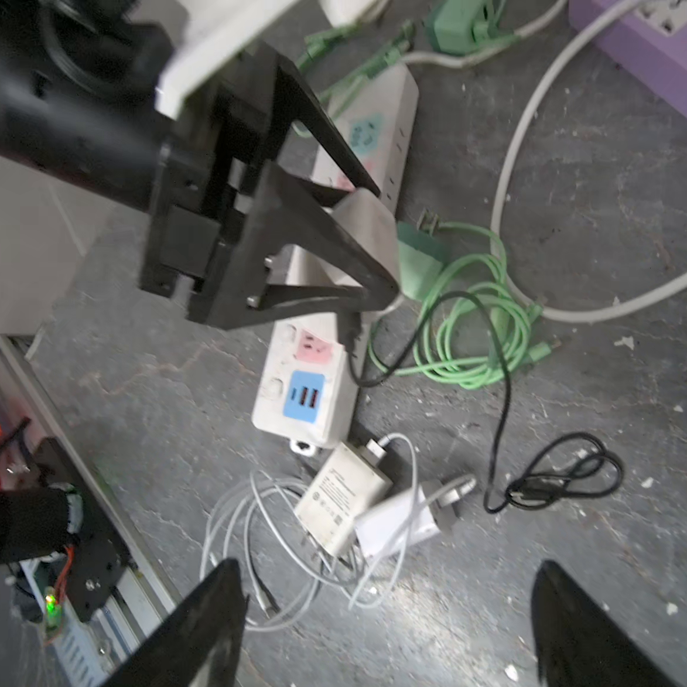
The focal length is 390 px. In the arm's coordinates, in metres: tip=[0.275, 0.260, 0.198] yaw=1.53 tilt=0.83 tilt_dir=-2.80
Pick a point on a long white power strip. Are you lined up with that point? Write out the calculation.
Long white power strip: pixel (306, 391)
Going straight down, the gripper lands at: (493, 512)
Gap right in the picture ≈ -0.127 m
Gap up in the picture ≈ 0.080 m
Picture right, in the arm's axes = (cos(yaw), sin(yaw)) = (cos(1.53), sin(1.53)) = (0.041, 0.999)
Picture up, in the arm's axes = (-sin(yaw), cos(yaw)) = (-0.999, 0.041)
Move = gap right × picture right + gap up × picture up = -0.127 × (0.041, 0.999) + 0.080 × (-0.999, 0.041) = (-0.085, -0.124) m
Target = tip + move = (0.275, 0.260) + (-0.085, -0.124) = (0.190, 0.136) m
Distance to move = √((-0.085)² + (-0.124)²) = 0.150 m
Lined up (within 0.02 m)? 0.150 ≥ 0.02, so no
